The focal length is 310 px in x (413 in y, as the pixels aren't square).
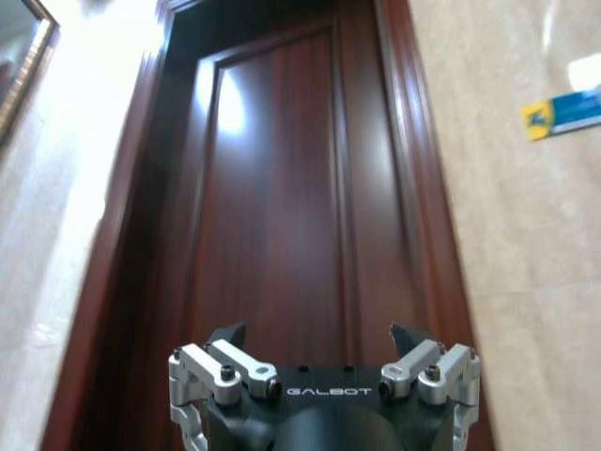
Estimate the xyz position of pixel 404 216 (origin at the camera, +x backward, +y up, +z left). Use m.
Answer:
(-0.627, 0.021, -0.209)

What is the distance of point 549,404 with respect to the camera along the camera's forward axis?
0.392 m

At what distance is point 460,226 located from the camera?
1.699ft

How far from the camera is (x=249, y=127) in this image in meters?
0.885

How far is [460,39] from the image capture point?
0.653 meters

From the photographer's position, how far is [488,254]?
19.17 inches

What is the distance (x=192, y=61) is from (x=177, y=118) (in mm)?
205

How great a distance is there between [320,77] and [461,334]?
25.09 inches

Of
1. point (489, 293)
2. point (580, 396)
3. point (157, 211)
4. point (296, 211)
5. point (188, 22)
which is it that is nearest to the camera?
point (580, 396)

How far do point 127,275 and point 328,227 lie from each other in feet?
1.605

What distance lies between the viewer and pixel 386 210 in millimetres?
659

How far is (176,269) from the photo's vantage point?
784 mm

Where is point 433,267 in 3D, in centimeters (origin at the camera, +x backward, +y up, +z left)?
(-49.4, -4.5, -21.2)

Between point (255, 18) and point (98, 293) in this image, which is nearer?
point (98, 293)

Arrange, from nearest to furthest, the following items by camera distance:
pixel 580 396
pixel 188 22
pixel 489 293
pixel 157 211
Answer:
1. pixel 580 396
2. pixel 489 293
3. pixel 157 211
4. pixel 188 22

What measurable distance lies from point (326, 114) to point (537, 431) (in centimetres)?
64.4

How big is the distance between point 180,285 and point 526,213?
0.732 m

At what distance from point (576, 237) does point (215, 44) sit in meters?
1.066

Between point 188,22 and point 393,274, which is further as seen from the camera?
point 188,22

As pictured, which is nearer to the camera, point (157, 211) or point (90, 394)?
point (90, 394)

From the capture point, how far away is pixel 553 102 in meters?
0.547

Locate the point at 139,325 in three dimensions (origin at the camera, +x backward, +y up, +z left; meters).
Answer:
(-0.745, -0.176, 0.400)

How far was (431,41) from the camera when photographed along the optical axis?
0.676m
